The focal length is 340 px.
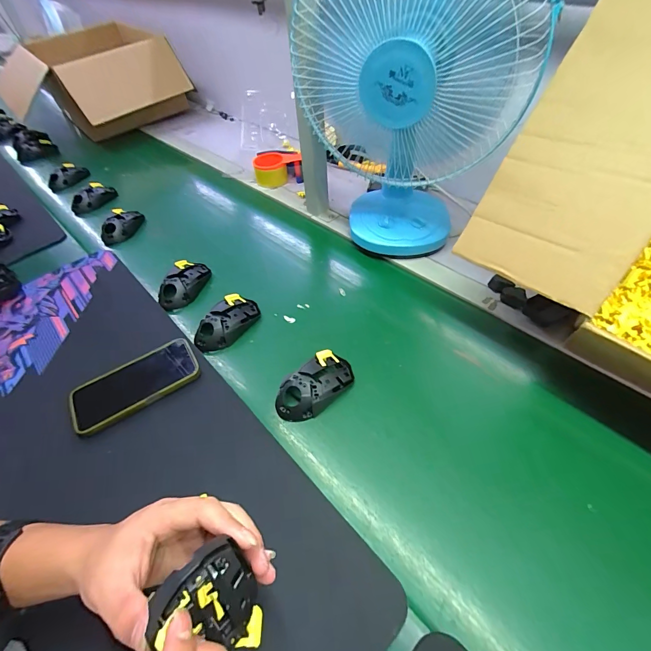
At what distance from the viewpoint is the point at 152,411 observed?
0.46m

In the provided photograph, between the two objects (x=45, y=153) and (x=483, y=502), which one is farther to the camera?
(x=45, y=153)

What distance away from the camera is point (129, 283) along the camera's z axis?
623mm

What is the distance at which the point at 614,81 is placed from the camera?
368mm

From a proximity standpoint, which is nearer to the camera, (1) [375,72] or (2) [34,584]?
(2) [34,584]

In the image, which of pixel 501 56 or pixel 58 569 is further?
pixel 501 56

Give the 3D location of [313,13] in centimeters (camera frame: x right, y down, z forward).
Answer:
(-1.6, -39.5, 42.9)

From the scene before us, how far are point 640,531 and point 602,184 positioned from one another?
36.6cm

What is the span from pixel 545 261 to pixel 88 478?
0.60 m

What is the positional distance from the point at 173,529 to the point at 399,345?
1.269 feet

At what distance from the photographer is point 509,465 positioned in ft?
1.34

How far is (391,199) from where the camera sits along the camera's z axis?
2.297 feet

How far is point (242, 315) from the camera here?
544 millimetres

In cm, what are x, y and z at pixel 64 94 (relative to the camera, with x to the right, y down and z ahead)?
(-75.8, -67.0, 98.4)

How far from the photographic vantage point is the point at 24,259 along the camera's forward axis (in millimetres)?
688

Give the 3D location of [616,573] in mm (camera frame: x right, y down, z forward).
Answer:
(281, 239, 327)

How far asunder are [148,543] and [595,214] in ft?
1.71

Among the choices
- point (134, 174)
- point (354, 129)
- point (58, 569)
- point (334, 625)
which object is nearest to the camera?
point (58, 569)

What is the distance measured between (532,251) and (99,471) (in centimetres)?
58.7

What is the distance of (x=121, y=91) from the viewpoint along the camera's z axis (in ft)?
3.46

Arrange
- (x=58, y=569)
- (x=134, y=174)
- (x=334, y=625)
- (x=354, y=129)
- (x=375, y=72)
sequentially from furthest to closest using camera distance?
1. (x=134, y=174)
2. (x=354, y=129)
3. (x=375, y=72)
4. (x=334, y=625)
5. (x=58, y=569)

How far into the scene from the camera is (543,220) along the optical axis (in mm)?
406

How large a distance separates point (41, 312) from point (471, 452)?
2.363 feet
